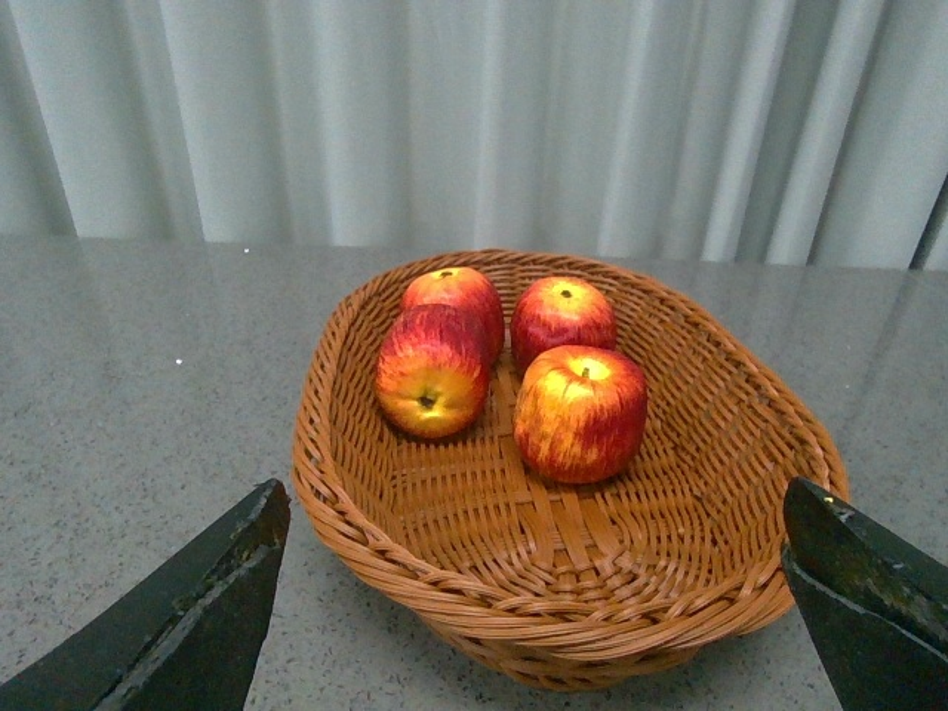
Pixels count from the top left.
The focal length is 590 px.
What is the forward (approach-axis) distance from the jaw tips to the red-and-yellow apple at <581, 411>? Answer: 153 millimetres.
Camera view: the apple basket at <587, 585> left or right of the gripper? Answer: Right.
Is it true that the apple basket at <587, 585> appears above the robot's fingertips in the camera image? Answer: No.
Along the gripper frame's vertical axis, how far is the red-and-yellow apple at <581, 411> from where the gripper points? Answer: Down: 89 millimetres.
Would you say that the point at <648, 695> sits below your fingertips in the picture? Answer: Yes.
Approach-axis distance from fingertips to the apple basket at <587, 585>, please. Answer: 96 millimetres.
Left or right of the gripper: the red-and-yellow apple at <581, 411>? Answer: Right.
